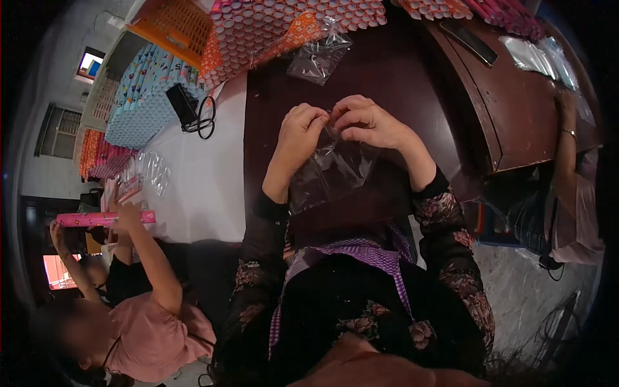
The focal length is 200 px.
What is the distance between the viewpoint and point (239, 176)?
1.708 feet

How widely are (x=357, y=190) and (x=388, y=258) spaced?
0.24m

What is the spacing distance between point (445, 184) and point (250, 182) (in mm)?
457

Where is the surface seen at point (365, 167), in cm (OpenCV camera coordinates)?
(11.8, -5.6, 40.1)

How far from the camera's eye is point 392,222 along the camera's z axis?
550 mm

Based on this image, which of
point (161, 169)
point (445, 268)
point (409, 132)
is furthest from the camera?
point (161, 169)

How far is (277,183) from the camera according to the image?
1.007 feet

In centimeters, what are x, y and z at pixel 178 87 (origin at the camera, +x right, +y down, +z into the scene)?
(-48.1, -39.2, 53.1)

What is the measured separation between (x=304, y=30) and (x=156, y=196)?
0.84 m

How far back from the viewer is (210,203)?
0.55 metres

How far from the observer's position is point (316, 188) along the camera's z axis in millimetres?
442

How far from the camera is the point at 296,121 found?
28.5 centimetres

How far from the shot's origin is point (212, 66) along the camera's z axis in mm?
493

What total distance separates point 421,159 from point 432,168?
1.14 inches

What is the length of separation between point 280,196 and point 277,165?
0.178 feet

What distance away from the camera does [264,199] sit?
364mm

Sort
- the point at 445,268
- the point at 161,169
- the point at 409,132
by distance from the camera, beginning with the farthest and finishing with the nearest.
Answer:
the point at 161,169, the point at 409,132, the point at 445,268

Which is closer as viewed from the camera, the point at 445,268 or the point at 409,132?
the point at 445,268

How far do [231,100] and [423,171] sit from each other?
1.938 ft

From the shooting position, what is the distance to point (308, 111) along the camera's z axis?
29.5cm

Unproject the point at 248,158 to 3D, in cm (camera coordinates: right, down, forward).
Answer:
(-16.8, -9.9, 52.1)

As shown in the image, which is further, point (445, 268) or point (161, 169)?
point (161, 169)
